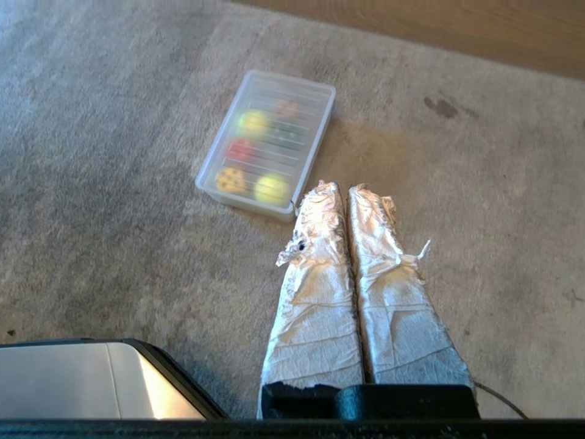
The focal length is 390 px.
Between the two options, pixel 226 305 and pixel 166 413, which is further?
pixel 226 305

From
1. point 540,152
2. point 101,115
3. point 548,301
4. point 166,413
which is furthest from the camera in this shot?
point 101,115

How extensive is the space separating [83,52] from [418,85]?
78.0cm

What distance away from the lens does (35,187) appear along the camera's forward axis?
812 mm

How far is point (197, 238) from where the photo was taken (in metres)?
0.738

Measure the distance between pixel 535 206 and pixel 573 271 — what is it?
131mm

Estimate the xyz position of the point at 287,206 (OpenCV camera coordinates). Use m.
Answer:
(-0.007, -0.022, 0.681)

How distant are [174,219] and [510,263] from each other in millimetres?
623

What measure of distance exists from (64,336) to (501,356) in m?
0.746

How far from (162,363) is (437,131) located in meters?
0.651

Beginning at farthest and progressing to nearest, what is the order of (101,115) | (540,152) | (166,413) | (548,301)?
1. (101,115)
2. (540,152)
3. (548,301)
4. (166,413)

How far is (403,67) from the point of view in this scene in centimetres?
84.3

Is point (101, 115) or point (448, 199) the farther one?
point (101, 115)

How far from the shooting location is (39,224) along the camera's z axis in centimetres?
78.1

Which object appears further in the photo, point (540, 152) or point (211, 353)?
point (540, 152)

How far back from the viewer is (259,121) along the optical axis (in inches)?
29.58

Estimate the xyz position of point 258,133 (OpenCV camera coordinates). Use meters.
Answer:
(-0.063, -0.163, 0.744)

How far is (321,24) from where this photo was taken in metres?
0.911

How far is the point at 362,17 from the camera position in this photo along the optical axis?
35.86 inches

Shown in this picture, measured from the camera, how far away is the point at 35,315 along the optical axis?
0.714 meters

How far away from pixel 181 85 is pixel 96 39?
270mm

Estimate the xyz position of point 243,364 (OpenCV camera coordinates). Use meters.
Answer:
(-0.081, 0.242, 0.650)

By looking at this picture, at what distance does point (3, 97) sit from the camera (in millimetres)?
909
